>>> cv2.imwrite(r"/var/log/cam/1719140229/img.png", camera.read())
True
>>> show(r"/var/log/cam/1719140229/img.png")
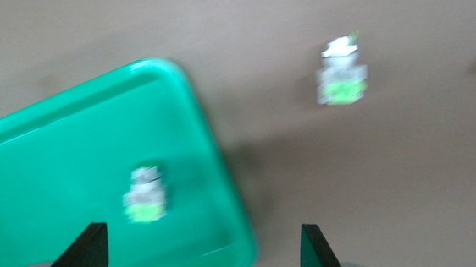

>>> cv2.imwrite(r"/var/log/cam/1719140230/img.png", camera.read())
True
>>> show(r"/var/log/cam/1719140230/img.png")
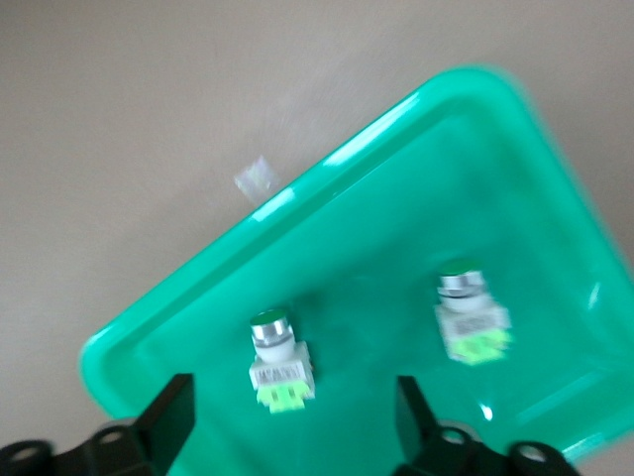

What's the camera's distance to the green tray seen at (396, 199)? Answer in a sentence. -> From the look of it, the green tray seen at (396, 199) is 25.3 centimetres from the camera.
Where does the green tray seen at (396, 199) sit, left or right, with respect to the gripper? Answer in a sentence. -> The green tray seen at (396, 199) is positioned to the gripper's right.
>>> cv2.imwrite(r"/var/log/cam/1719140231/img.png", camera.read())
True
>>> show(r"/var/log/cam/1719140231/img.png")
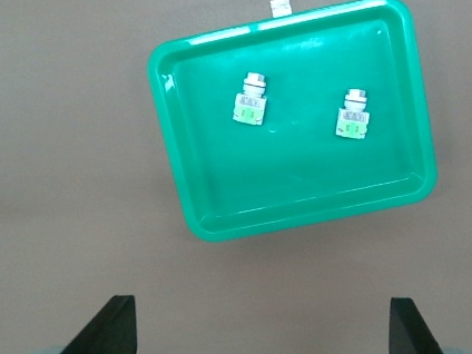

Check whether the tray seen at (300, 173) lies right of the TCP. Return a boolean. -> True
